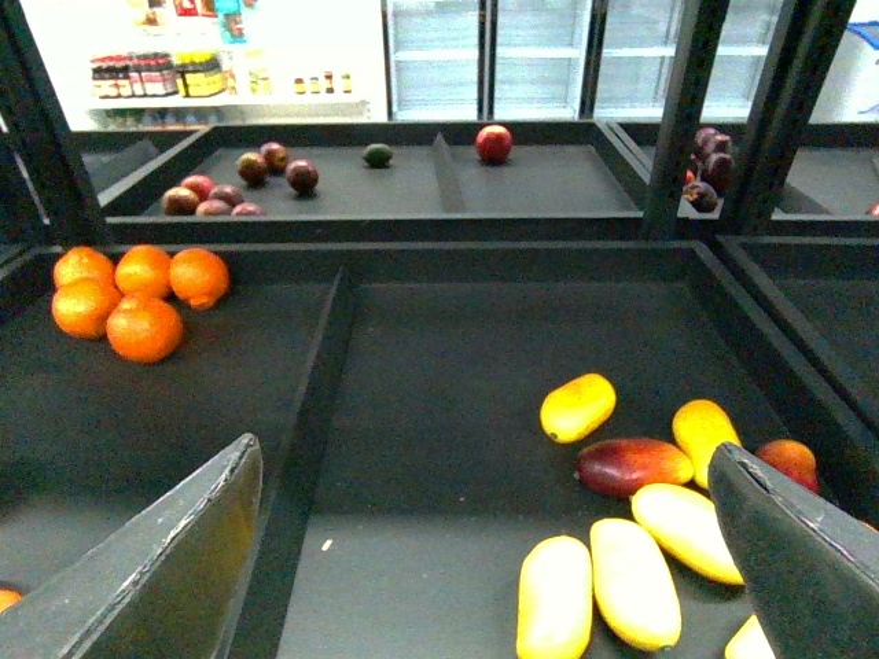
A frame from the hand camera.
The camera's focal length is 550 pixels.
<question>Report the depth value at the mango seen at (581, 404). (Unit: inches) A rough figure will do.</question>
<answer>The mango seen at (581, 404) sits about 25 inches away.</answer>
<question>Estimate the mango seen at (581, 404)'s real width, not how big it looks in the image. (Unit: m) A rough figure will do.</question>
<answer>About 0.07 metres.</answer>
